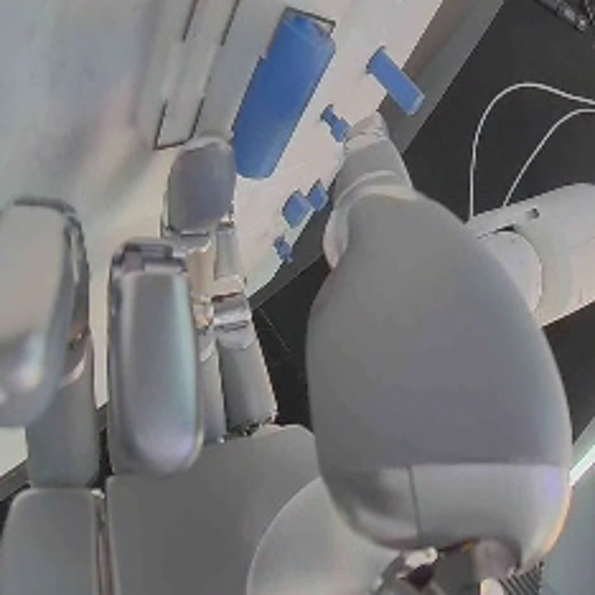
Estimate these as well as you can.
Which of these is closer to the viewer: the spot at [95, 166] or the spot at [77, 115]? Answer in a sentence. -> It looks like the spot at [77, 115] is nearer.
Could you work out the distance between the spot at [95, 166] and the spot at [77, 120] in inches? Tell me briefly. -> 0.8 inches or so.
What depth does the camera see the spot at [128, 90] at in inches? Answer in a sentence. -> It's roughly 3.8 inches from the lens.
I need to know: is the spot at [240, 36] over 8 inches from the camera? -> no
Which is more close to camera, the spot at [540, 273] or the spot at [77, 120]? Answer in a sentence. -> The spot at [77, 120] is nearer.
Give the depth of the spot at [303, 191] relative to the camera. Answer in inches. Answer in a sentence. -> The depth is 12.0 inches.
